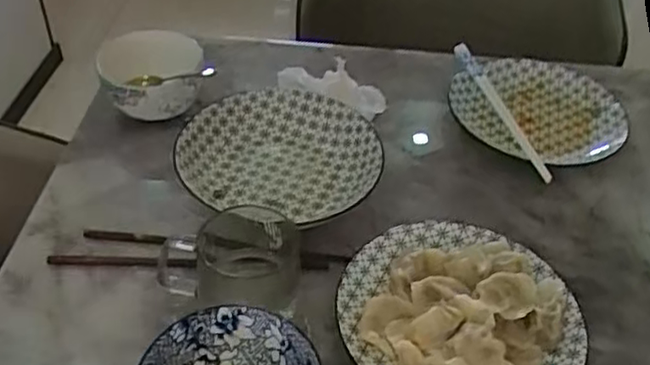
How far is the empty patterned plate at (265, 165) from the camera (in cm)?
68.0
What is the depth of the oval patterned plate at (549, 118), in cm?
78.6
